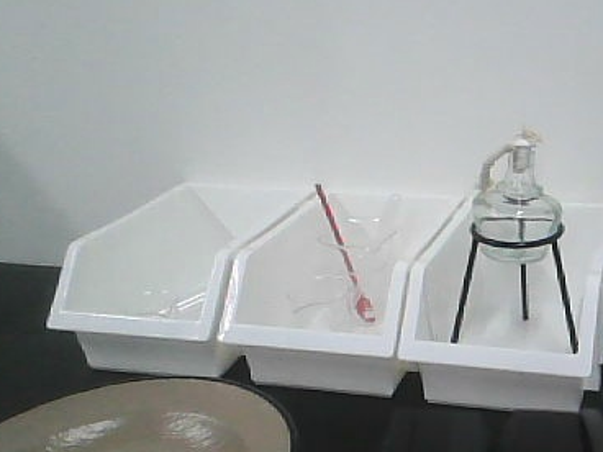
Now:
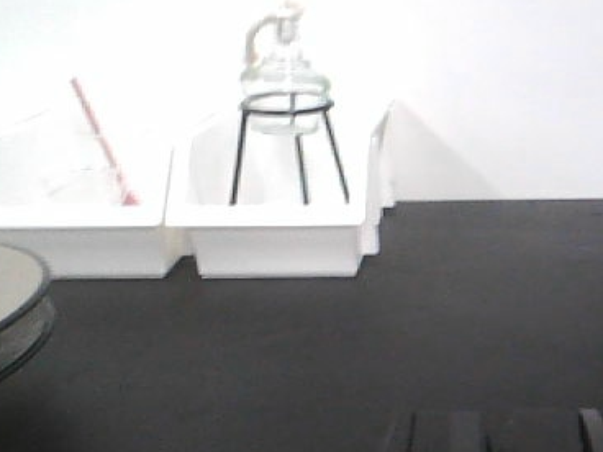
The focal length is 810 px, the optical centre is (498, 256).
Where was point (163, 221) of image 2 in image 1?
[395, 354]
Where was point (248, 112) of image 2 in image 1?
[478, 239]
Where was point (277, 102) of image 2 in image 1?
[507, 227]
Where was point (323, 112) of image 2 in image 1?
[552, 242]
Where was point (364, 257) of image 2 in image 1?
[585, 394]
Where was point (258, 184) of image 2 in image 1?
[481, 292]
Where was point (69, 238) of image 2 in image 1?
[310, 357]
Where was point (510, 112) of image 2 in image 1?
out of view
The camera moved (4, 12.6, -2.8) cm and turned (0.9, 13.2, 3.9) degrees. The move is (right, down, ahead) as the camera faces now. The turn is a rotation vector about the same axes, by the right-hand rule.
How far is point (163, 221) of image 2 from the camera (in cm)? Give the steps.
Same point in image 1: (395, 354)
Lens distortion: small
Without the rotation = (395, 354) rotated by (-0.9, -13.2, -3.9) degrees = (204, 387)
Shift in y = 387 - 221 = 166 px
Pixels from centre = 387 - 256 = 131 px
Depth = (focal length × move down - pixels from centre × move ahead) / shift = (810 × 12.6 - 131 × (-2.8)) / 166 = (10206 - (-366.8)) / 166 = 10572.8 / 166 = 63.7 cm
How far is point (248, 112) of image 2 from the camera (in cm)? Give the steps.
Same point in image 1: (478, 239)
Lens distortion: small
Without the rotation = (478, 239) rotated by (-0.9, -13.2, -3.9) degrees = (286, 259)
Shift in y = 259 - 112 = 147 px
Pixels from centre = 259 - 256 = 3 px
Depth = (focal length × move down - pixels from centre × move ahead) / shift = (810 × 12.6 - 3 × (-2.8)) / 147 = (10206 - (-8.4)) / 147 = 10214.4 / 147 = 69.5 cm
